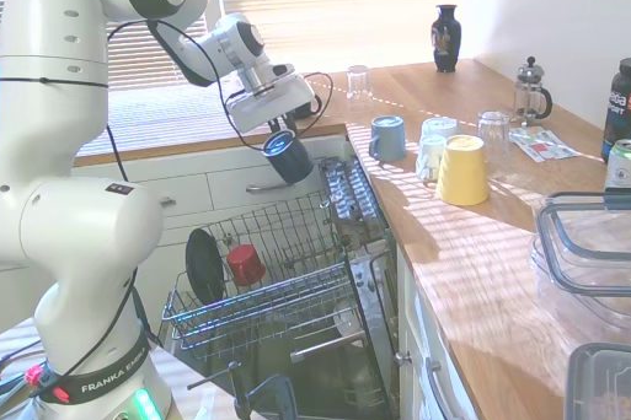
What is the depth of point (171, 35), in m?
0.855
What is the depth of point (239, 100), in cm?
112.3
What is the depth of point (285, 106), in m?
1.119
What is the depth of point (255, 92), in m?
1.113
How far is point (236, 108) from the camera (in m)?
1.125
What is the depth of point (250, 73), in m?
1.087
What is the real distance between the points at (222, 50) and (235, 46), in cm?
3.0
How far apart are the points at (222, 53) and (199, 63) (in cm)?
5.0
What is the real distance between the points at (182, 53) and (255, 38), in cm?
15.3
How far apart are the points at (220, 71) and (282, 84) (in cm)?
14.8
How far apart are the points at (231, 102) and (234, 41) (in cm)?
19.4
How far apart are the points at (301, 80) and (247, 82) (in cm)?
12.3
